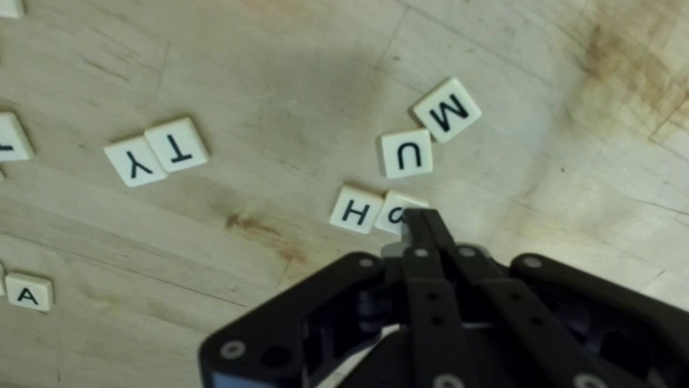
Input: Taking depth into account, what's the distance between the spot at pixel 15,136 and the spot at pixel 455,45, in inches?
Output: approximately 7 in
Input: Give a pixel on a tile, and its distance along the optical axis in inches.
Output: 391,213, 7 in
